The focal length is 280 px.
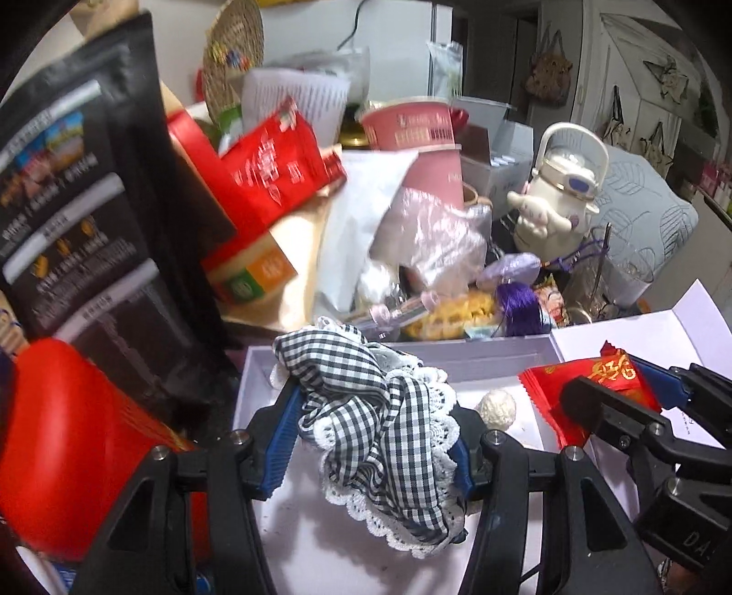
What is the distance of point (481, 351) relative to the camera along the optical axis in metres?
0.18

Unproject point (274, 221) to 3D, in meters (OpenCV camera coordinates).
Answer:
(-0.074, -0.072, 0.213)

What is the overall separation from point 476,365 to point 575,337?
8.7 centimetres

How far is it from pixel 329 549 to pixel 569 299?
0.31 meters

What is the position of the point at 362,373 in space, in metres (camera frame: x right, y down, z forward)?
(-0.001, 0.021, 0.092)

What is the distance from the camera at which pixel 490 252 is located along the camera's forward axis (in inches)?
13.76

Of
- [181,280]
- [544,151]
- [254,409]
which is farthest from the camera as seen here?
[544,151]

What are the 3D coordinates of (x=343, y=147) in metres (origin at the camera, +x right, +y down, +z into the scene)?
(-0.023, -0.179, 0.273)

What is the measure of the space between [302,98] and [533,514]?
1.373 feet

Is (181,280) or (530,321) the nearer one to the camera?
(181,280)

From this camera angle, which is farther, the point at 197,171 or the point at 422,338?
the point at 422,338

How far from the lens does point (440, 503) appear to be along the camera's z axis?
0.08 m

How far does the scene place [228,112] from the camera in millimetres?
276

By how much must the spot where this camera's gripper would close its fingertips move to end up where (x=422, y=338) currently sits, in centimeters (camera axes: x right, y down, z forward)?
(3.9, -1.5, 5.5)

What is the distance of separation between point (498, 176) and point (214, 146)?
377 millimetres

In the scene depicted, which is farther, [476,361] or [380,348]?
[476,361]

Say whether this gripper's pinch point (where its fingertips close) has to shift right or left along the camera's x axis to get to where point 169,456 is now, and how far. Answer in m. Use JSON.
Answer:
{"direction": "left", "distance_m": 0.058}

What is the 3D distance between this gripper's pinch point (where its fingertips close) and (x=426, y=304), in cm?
6.2

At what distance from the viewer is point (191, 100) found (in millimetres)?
353

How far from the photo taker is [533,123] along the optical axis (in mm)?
1550

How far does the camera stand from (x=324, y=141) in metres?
0.26

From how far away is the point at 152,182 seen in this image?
9.4 centimetres

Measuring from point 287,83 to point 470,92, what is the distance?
355.0 centimetres

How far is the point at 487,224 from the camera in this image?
19.7 centimetres

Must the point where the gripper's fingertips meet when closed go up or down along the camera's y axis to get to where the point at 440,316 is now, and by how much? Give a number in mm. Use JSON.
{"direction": "up", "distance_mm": 30}

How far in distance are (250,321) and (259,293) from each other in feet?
0.10

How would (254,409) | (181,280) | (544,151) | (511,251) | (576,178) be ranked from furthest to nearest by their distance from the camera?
(511,251) → (544,151) → (576,178) → (254,409) → (181,280)
